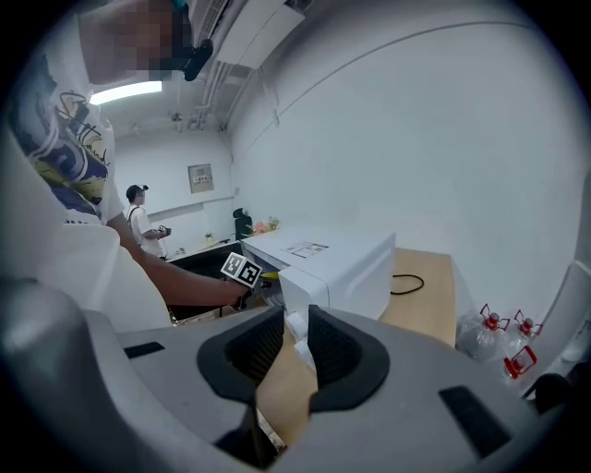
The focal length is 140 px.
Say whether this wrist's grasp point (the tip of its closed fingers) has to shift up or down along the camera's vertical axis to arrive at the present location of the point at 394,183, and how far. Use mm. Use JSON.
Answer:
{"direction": "up", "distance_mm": 376}

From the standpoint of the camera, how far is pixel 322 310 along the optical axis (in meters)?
0.094

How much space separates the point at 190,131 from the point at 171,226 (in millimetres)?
2048

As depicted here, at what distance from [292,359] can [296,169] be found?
1.437 meters

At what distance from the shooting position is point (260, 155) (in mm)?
1789

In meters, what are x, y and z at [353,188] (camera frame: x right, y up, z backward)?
(0.408, 0.346, -0.930)

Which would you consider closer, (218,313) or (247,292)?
(247,292)

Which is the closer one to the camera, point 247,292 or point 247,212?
point 247,292

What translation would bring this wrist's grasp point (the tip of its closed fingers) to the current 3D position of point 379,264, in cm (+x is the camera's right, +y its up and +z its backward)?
(17.7, -0.3, -14.9)

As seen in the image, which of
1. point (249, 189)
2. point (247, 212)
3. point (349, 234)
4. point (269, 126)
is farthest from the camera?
point (247, 212)

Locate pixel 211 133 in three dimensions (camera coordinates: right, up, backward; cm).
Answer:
(-189.3, 230.5, -239.0)

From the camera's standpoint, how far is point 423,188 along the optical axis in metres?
0.588

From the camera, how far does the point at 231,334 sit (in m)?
0.061

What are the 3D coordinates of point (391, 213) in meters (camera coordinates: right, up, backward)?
(0.591, 0.145, -0.767)

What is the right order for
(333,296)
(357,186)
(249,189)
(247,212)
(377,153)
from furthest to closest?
(247,212) → (249,189) → (357,186) → (377,153) → (333,296)

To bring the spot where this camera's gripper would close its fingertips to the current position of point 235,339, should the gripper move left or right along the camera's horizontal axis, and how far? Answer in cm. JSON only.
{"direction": "left", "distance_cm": 2.4}

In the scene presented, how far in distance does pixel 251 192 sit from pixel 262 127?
104.5 centimetres

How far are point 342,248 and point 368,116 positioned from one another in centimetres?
98.9

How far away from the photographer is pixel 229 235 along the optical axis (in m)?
2.943

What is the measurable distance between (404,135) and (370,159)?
254mm

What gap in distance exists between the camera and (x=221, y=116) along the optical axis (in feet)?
7.082

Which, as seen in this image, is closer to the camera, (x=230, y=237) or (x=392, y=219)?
(x=392, y=219)

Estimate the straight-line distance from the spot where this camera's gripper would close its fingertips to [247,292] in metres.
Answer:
0.324

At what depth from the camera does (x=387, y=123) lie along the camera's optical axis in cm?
61.5

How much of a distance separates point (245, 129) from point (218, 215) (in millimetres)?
1786

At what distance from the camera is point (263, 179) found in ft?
6.147

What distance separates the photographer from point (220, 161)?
2629 mm
